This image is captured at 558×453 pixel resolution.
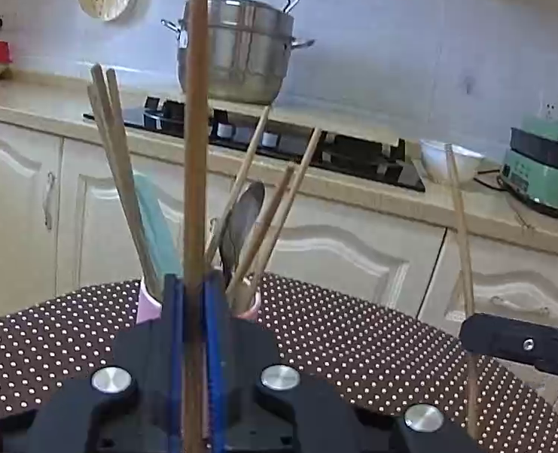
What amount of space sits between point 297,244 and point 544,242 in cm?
43.9

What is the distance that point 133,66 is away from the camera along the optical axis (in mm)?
1243

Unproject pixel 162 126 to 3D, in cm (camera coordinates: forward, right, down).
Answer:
(90.3, -23.6, -20.4)

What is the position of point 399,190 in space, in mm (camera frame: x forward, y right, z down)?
(777, 209, -57)

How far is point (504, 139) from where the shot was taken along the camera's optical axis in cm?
110.6

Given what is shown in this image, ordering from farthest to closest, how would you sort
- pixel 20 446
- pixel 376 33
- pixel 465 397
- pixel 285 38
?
pixel 376 33, pixel 285 38, pixel 465 397, pixel 20 446

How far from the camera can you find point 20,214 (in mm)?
927

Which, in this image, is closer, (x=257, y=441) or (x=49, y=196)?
(x=257, y=441)

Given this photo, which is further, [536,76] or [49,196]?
[536,76]

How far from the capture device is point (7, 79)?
1316 mm

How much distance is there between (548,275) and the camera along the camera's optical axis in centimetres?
71.9

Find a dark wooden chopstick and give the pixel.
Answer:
(197,135)

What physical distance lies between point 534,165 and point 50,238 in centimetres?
103.1

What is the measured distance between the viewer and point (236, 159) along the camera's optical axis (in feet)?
2.509

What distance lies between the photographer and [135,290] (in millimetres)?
461

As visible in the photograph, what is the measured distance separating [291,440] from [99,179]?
0.856 meters

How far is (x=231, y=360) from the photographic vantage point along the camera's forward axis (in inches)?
3.65

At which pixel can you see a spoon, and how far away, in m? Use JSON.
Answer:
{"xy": [242, 218], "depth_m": 0.307}

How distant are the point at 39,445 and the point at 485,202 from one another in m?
0.886
